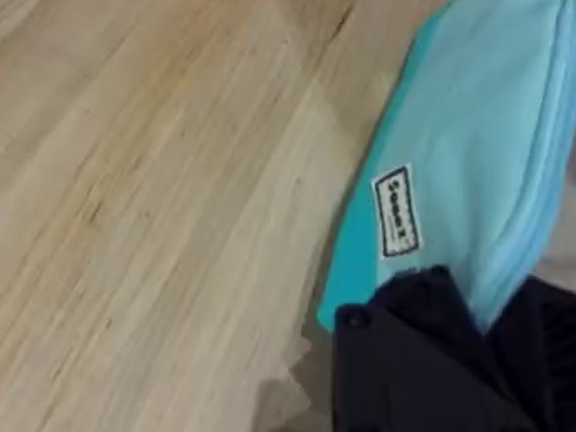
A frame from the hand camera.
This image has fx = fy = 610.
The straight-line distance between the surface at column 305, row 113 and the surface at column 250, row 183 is 5.2 centimeters.
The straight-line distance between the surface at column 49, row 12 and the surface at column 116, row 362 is 18.0 centimeters.
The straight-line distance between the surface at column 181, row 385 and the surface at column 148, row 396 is 1.3 centimeters.
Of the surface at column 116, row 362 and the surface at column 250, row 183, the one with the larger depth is the surface at column 250, row 183.
